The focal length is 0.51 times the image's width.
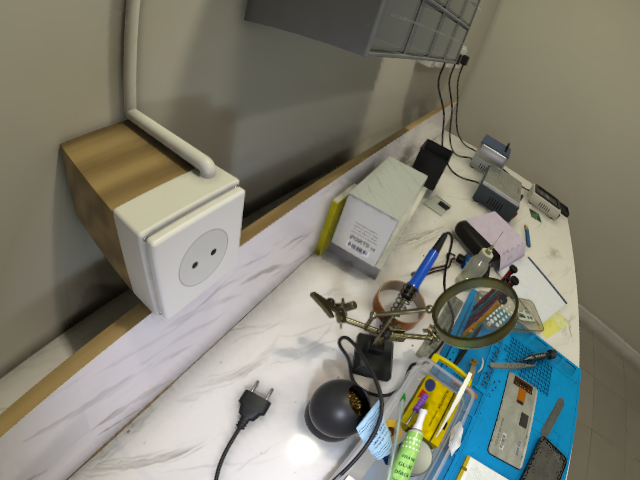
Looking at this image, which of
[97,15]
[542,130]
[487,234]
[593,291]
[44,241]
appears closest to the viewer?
[97,15]

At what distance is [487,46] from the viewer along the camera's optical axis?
4.741 feet

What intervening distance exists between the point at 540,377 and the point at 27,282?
29.49 inches

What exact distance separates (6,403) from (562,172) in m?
2.283

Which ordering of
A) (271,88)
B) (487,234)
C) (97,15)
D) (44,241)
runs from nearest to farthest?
1. (97,15)
2. (44,241)
3. (271,88)
4. (487,234)

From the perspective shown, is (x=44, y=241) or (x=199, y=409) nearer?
(x=44, y=241)

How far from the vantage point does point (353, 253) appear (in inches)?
20.35

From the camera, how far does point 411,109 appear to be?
1027 mm

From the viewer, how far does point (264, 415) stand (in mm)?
324

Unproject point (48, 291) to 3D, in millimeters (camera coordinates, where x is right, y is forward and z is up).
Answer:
(-309, 278, -59)

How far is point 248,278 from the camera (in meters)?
0.366

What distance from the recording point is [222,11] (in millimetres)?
277

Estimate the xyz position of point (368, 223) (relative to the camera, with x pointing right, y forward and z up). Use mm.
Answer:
(71, 473, 24)

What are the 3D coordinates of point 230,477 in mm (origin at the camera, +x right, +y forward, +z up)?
(-93, 268, -247)

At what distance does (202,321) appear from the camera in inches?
12.55

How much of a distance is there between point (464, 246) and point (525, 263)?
18.7cm

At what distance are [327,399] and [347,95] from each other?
0.554 m

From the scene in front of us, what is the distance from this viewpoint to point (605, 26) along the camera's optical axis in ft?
3.186

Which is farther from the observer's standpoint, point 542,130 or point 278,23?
point 542,130

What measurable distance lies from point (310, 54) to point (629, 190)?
1993 mm

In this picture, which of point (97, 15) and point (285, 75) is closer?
point (97, 15)

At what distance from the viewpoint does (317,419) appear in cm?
30.1

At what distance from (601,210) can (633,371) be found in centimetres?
135.7
